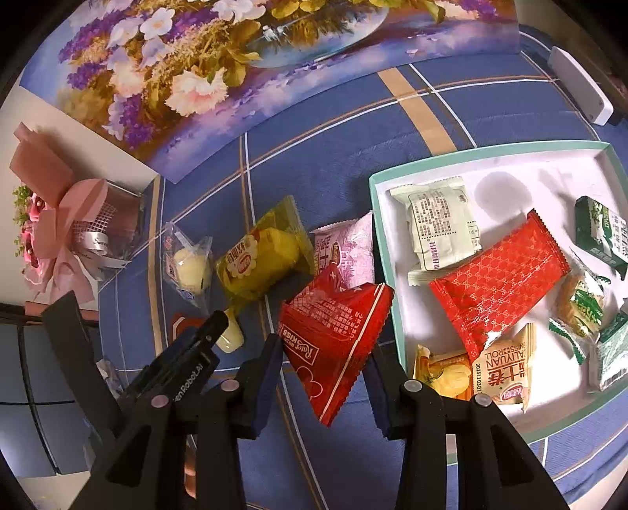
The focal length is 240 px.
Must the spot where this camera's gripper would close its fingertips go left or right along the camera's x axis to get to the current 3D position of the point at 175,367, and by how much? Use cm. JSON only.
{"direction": "left", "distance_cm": 8.5}

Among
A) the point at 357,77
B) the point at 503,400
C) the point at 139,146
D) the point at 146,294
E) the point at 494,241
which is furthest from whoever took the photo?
the point at 146,294

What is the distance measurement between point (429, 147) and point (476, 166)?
1.91 inches

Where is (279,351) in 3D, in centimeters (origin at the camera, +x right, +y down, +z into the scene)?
(-1.8, 3.6, 10.9)

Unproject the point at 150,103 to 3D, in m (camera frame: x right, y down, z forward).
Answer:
(-0.213, -0.220, 0.190)

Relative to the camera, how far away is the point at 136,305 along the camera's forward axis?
0.356m

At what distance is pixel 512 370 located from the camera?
0.351 feet

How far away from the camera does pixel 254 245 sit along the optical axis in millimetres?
187

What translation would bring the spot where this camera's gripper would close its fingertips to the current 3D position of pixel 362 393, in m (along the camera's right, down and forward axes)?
(0.037, 0.063, 0.056)

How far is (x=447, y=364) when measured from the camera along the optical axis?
0.440 feet

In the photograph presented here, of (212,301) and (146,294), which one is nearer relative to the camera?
(212,301)

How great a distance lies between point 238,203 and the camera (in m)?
0.265

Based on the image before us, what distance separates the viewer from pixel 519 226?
0.142 metres

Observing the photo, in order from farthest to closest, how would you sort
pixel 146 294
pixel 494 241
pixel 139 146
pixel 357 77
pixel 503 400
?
pixel 146 294 → pixel 139 146 → pixel 357 77 → pixel 494 241 → pixel 503 400

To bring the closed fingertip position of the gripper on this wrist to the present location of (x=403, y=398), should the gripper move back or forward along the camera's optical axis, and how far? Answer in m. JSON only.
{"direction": "back", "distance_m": 0.059}

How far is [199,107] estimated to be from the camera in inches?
8.79

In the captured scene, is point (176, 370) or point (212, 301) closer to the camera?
point (176, 370)

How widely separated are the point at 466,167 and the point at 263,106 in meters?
0.248

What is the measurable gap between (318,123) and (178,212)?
0.247 metres

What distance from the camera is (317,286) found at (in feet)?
0.409

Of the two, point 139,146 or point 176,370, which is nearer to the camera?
point 176,370

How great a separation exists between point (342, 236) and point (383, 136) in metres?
0.124

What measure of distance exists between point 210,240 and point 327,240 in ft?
0.435

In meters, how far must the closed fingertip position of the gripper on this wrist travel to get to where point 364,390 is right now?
0.091

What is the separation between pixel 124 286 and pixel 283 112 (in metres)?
0.460

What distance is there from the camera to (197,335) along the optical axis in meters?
0.164

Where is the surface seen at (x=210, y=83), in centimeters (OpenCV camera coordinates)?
(-12.8, -23.0, 19.7)
